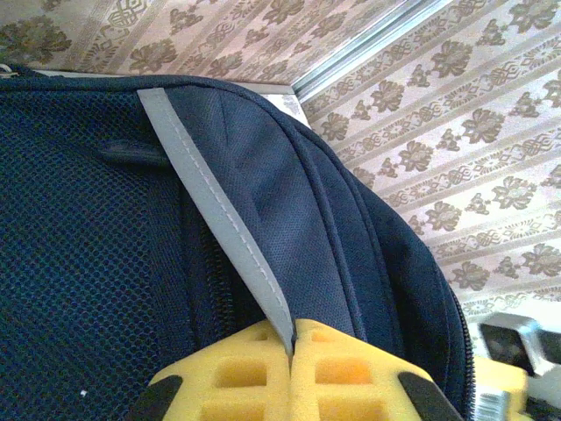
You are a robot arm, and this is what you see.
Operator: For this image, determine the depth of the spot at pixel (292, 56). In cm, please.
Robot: 64.7 centimetres
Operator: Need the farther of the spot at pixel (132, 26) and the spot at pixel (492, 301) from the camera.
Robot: the spot at pixel (492, 301)
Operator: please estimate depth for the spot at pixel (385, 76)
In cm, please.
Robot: 71.6 centimetres
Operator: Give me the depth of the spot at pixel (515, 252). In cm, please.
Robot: 66.9 centimetres
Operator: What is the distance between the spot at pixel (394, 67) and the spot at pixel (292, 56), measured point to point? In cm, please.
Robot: 21.9 centimetres
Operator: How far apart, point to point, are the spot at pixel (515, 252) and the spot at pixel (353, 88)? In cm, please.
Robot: 47.5 centimetres
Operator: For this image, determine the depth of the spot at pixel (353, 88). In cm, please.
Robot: 75.8 centimetres
